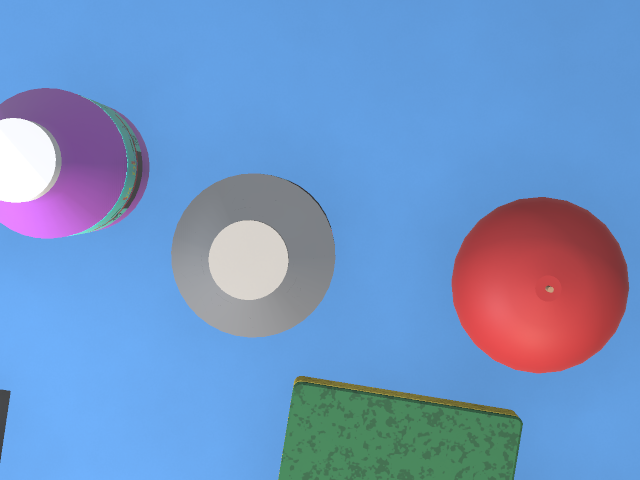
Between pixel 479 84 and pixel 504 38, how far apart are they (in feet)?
0.079

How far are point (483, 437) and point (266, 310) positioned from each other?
6.39 inches

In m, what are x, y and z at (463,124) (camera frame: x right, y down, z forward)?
(0.066, -0.053, 1.001)

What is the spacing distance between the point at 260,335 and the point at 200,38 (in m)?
0.187

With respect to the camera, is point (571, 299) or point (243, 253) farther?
point (571, 299)

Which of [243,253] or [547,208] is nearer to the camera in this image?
[243,253]

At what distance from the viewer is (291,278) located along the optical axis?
84.3 centimetres

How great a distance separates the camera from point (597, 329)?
94.1cm

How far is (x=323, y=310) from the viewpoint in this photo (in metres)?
1.003

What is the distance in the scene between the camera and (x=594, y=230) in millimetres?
945

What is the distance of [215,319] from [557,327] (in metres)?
0.159

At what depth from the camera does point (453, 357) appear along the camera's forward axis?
1.003m

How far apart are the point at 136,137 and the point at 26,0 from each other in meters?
0.091

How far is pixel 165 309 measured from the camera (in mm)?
1003

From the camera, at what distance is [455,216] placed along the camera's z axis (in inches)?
39.44

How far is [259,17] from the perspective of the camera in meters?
1.000

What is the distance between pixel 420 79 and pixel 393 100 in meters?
0.016

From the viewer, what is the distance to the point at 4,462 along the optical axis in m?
1.005

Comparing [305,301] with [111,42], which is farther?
[111,42]

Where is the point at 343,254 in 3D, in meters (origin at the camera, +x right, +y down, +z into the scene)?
(0.011, 0.007, 1.002)

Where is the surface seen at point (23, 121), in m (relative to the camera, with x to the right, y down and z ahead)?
(-0.105, -0.042, 0.770)

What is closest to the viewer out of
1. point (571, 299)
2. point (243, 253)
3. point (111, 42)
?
point (243, 253)

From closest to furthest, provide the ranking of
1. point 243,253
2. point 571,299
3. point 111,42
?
point 243,253, point 571,299, point 111,42
